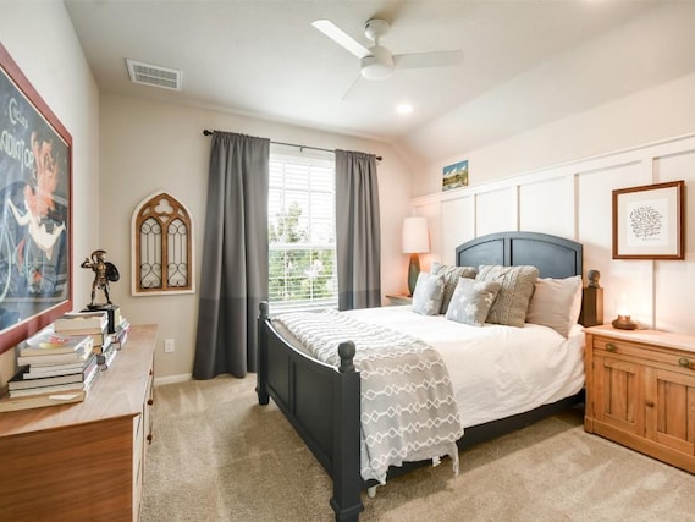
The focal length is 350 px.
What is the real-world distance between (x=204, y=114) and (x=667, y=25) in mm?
3788

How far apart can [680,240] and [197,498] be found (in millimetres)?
3361

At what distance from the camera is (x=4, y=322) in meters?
1.29

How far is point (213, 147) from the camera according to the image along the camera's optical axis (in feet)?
11.9

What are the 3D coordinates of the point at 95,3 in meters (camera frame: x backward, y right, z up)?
(-2.15, -1.53, 1.57)

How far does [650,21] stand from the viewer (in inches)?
83.9

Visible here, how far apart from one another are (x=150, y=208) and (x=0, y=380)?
2359 millimetres

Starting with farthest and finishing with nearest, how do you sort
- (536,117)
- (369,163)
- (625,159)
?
(369,163)
(536,117)
(625,159)

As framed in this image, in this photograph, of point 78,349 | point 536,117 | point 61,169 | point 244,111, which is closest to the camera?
point 78,349

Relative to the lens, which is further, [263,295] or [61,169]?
[263,295]

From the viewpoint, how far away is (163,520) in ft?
5.53

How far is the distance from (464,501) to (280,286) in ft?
9.50

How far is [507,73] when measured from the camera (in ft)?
9.46

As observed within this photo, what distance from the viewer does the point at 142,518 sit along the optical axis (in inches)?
66.6

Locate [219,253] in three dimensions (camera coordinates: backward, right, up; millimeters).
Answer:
(-3566, -1298, 75)

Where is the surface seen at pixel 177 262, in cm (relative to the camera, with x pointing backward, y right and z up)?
(-354, -170, -1)

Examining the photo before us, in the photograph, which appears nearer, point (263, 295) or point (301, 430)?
point (301, 430)

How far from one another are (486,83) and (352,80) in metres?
1.19

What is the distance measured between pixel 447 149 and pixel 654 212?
2.23m

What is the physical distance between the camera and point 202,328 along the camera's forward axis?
3.54 meters

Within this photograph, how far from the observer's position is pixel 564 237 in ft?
9.87

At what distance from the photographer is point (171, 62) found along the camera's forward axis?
9.18 feet

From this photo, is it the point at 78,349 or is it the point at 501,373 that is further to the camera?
the point at 501,373
